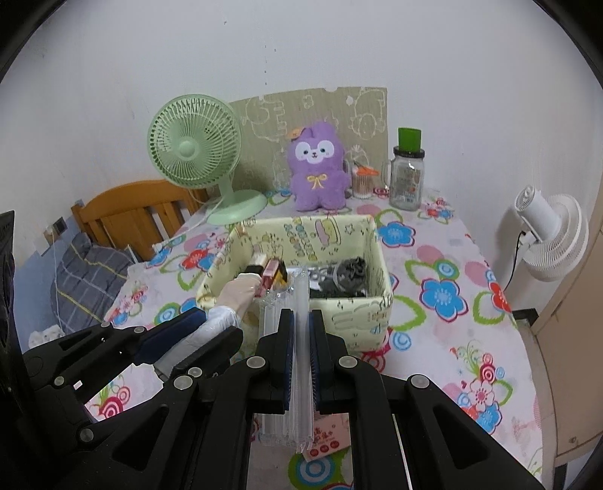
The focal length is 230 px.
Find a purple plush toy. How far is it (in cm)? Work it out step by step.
Pixel: (315, 157)
Endpoints: (290, 169), (343, 163)
Size in the image = sqrt((343 - 290)**2 + (169 - 163)**2) = 53 px
Real size ~ 12.3 cm
Depth = focal length * real size / size in the image = 230 * 12.3 / 53 = 53.4 cm
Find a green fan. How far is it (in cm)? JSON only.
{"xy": [195, 131], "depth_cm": 36.6}
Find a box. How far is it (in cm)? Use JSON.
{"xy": [302, 240], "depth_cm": 33.4}
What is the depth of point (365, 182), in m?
0.53
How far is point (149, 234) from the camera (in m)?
0.83
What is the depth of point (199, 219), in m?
0.59
